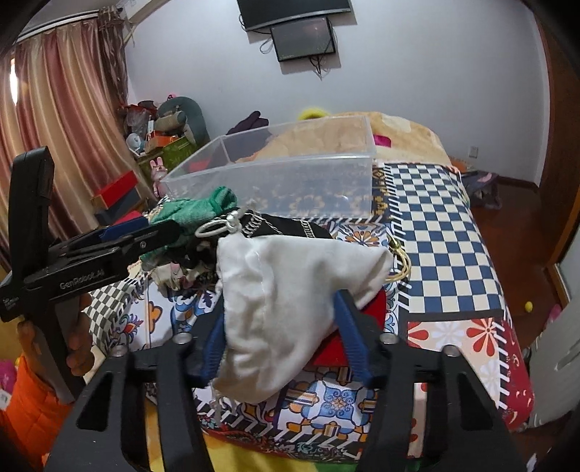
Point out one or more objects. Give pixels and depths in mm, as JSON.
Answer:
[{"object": "bed", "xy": [446, 232], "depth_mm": 177}, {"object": "white drawstring pouch", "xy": [286, 290], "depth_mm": 103}]

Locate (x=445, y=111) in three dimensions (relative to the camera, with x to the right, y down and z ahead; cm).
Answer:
(114.8, -91.3, 107.5)

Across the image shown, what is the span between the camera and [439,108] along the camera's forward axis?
1.076 m

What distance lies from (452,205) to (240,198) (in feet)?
0.804

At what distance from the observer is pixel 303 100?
1.377 metres

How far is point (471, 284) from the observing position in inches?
5.21

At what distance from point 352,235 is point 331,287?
0.115 metres

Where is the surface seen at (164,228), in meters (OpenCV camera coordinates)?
(-0.094, -0.010, 0.160)

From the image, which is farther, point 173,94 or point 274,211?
point 173,94

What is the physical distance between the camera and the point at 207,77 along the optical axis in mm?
1373

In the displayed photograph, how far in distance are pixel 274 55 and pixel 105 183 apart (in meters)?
1.634

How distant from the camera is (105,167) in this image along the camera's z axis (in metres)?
1.334

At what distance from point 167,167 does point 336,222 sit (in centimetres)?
165.9

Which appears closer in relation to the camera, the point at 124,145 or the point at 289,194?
the point at 289,194

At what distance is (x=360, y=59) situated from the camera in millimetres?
1056

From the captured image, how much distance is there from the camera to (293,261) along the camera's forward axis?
10.8cm

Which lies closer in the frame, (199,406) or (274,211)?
(199,406)

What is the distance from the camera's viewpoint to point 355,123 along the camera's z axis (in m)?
0.284
